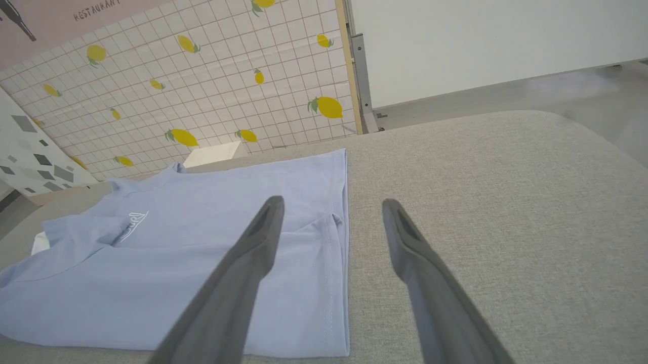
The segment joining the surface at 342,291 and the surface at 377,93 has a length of 95.8 centimetres.
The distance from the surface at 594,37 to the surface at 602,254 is 116.4 centimetres.
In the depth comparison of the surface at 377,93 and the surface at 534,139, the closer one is the surface at 534,139.
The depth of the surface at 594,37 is 85.2 centimetres.
